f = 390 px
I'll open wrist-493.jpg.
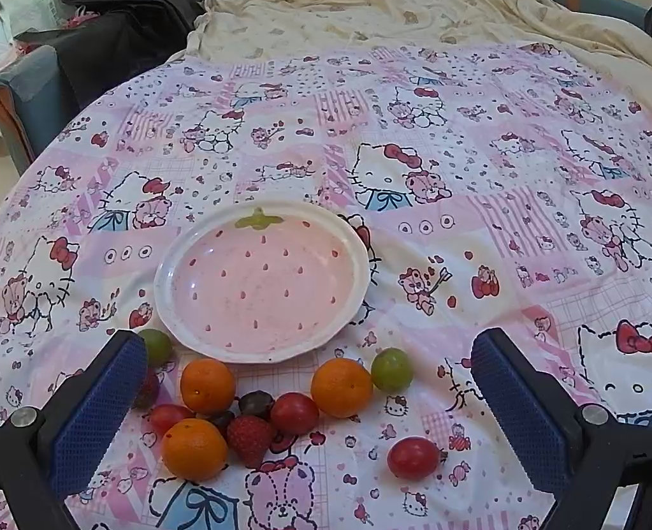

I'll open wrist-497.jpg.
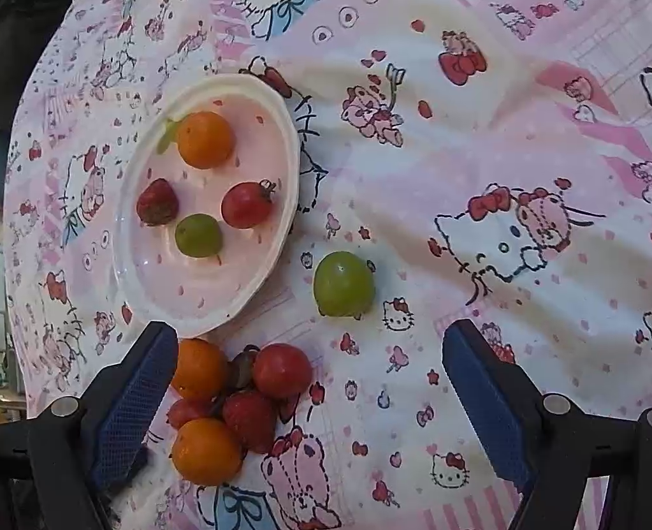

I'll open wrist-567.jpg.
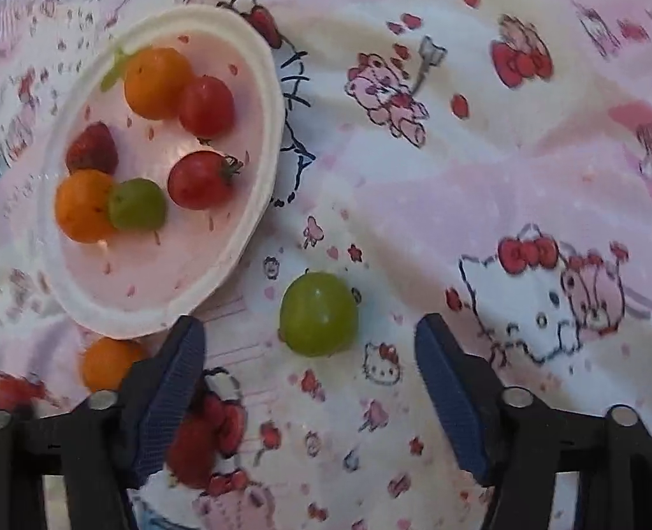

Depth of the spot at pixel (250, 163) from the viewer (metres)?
0.184 m
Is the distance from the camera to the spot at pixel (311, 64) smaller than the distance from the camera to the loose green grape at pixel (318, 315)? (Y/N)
N
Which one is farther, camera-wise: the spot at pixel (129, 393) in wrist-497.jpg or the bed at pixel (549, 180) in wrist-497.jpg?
the bed at pixel (549, 180) in wrist-497.jpg
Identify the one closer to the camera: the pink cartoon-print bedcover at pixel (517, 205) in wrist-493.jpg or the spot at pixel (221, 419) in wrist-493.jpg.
the spot at pixel (221, 419) in wrist-493.jpg
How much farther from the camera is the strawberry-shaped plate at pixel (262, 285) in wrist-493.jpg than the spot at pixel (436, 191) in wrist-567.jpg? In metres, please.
0.227 m
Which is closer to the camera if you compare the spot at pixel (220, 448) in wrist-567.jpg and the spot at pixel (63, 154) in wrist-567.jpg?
the spot at pixel (220, 448) in wrist-567.jpg
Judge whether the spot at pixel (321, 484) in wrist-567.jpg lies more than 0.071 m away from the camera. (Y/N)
Y
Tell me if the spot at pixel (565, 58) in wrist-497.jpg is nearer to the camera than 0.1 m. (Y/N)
N
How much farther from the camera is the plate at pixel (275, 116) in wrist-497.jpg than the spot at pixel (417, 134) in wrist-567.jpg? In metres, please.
0.090 m
